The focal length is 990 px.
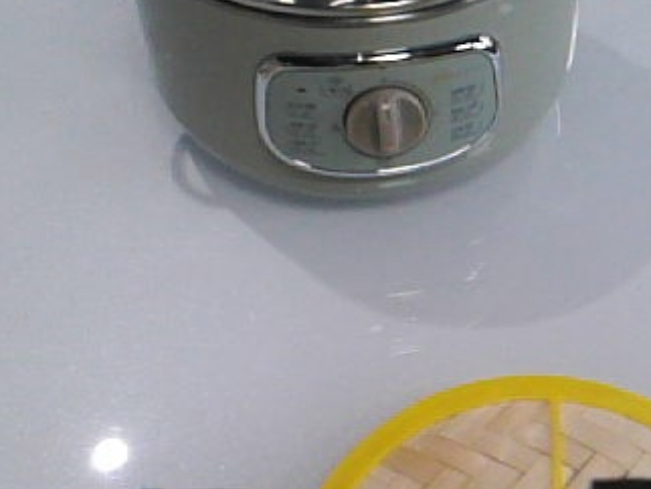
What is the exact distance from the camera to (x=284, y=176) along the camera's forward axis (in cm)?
52.9

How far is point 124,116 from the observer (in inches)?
24.55

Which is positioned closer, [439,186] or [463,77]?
[463,77]

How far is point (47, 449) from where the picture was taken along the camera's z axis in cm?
48.2

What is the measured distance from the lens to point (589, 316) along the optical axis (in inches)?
20.08

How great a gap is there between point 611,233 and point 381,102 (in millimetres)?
162

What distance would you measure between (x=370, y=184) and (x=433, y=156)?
37mm

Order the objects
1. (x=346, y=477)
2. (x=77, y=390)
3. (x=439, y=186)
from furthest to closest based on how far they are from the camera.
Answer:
(x=439, y=186), (x=77, y=390), (x=346, y=477)

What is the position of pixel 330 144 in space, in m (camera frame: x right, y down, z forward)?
(0.003, -0.049, 0.494)

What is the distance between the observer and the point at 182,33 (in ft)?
1.623

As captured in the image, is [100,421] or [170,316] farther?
[170,316]

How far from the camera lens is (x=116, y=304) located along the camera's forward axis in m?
0.534

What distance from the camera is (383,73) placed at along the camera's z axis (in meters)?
0.465

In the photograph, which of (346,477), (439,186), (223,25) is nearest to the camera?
(346,477)

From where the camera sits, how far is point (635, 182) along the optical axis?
0.566 m

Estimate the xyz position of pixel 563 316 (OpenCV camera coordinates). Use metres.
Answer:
(0.124, 0.037, 0.511)

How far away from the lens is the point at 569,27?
527 millimetres

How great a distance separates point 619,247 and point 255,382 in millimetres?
211

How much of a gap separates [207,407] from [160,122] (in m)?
0.204

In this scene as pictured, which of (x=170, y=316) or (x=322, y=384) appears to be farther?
(x=170, y=316)

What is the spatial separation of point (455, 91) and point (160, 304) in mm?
190

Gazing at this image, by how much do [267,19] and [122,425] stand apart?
205 millimetres

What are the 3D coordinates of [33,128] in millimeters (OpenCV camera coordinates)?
(-175, -69, 620)
